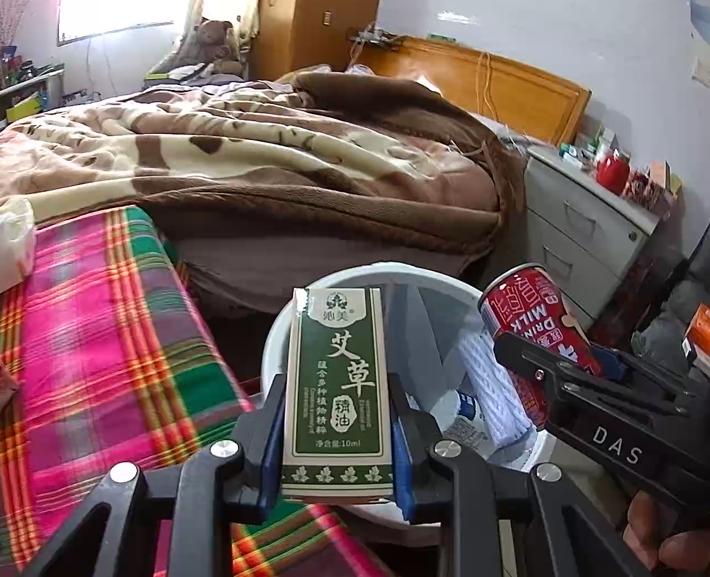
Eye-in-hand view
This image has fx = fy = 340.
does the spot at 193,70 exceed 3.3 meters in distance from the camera No
